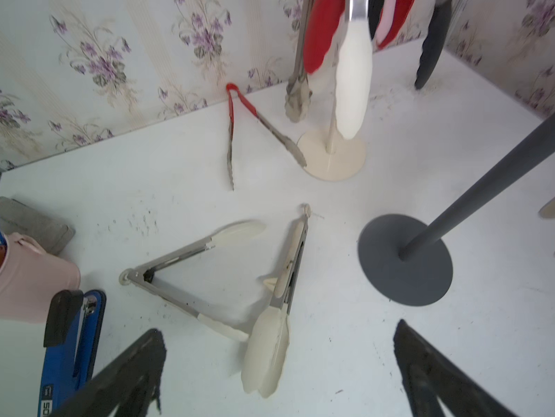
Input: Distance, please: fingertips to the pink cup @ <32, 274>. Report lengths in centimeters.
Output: 39.0 centimeters
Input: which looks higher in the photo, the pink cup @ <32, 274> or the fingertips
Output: the pink cup @ <32, 274>
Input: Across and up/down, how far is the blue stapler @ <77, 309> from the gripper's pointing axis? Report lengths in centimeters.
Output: 27.4 centimeters to the left, then 17.2 centimeters down
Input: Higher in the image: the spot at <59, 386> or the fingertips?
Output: the fingertips
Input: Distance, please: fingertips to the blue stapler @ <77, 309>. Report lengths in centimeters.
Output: 36.2 centimeters
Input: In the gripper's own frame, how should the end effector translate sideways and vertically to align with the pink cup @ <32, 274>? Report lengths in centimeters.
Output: 32.4 centimeters to the left, then 12.6 centimeters down
